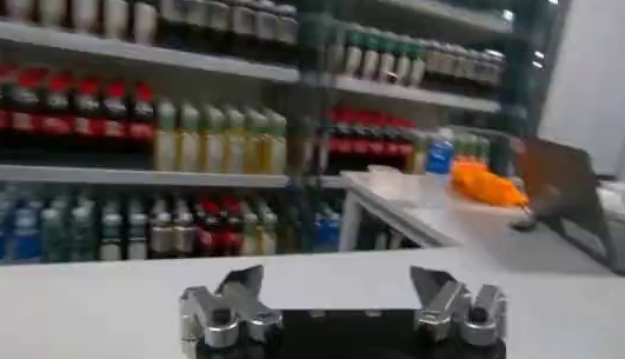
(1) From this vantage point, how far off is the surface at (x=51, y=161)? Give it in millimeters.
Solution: The camera is 1042 mm from the surface at (x=51, y=161).
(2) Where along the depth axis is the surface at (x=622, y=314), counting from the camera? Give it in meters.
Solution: Close to 0.575 m.
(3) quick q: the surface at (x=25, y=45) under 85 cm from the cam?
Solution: No
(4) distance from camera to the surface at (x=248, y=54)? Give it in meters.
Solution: 1.242 m, roughly.
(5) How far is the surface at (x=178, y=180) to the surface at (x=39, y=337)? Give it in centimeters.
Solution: Straight line: 82.0 cm.
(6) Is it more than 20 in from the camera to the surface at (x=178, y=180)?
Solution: Yes
